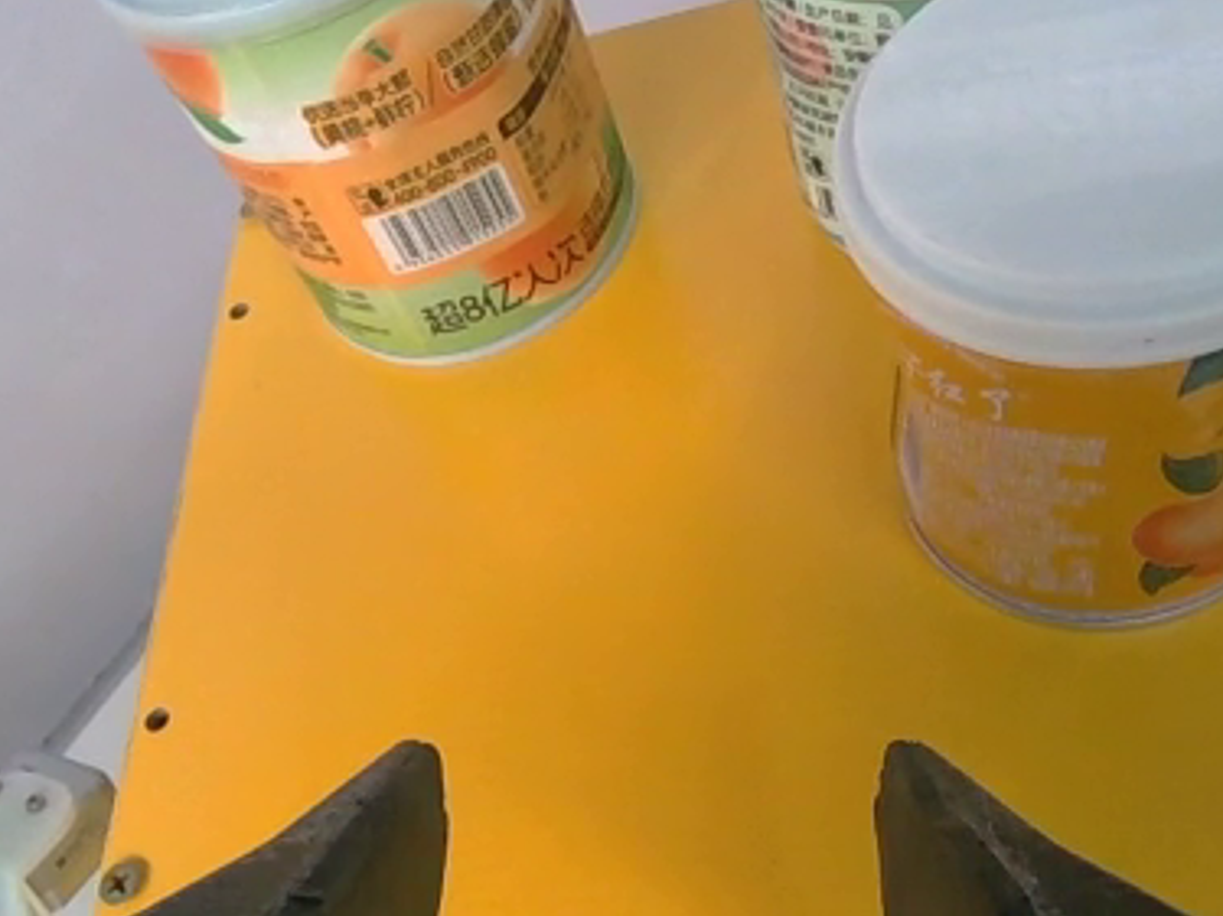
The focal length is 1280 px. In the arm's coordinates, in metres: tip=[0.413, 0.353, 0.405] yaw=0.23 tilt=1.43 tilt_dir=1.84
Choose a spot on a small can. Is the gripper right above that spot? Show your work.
Small can: at (1123, 200)
Spot straight below the gripper: (745, 896)
Gap right in the image ≈ 0.060 m
Gap up in the image ≈ 0.050 m
Image right, in the arm's axes = (cos(yaw), sin(yaw)) = (cos(0.23), sin(0.23)) = (0.974, 0.228)
Image up, in the arm's axes = (-sin(yaw), cos(yaw)) = (-0.228, 0.974)
Move = gap right * image right + gap up * image up = 0.060 * (0.974, 0.228) + 0.050 * (-0.228, 0.974) = (0.047, 0.062) m
Goal = tip + move = (0.413, 0.353) + (0.047, 0.062) = (0.460, 0.415) m
Length of the move = sqrt(0.047^2 + 0.062^2) = 0.078 m
Lined up (within 0.02 m)? 0.078 >= 0.02, so no
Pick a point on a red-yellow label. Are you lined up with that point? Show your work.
Red-yellow label: at (1107, 493)
Spot straight below the gripper: (745, 896)
Gap right in the image ≈ 0.057 m
Gap up in the image ≈ 0.036 m
Image right, in the arm's axes = (cos(yaw), sin(yaw)) = (cos(0.23), sin(0.23)) = (0.974, 0.228)
Image up, in the arm's axes = (-sin(yaw), cos(yaw)) = (-0.228, 0.974)
Move = gap right * image right + gap up * image up = 0.057 * (0.974, 0.228) + 0.036 * (-0.228, 0.974) = (0.047, 0.048) m
Goal = tip + move = (0.413, 0.353) + (0.047, 0.048) = (0.460, 0.401) m
Length of the move = sqrt(0.047^2 + 0.048^2) = 0.067 m
Lined up (within 0.02 m)? 0.067 >= 0.02, so no
